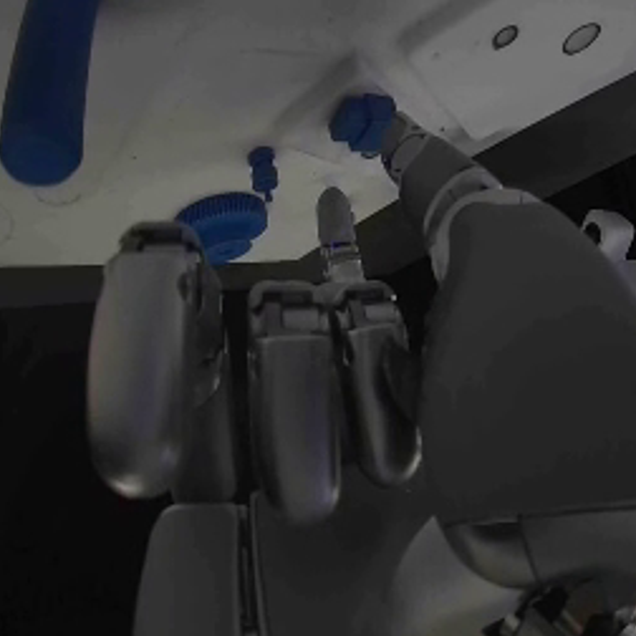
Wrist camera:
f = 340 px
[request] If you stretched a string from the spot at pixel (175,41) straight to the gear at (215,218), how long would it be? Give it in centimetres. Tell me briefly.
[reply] 11.9 cm or so.
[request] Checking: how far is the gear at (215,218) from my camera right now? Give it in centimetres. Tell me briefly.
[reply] 19.5 cm.
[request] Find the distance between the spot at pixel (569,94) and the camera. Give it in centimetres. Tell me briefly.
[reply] The camera is 16.3 cm from the spot at pixel (569,94).
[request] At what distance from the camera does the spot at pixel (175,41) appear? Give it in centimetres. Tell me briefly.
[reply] Roughly 7.8 cm.
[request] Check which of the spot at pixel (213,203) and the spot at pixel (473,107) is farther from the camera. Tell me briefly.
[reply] The spot at pixel (213,203) sits farther back.
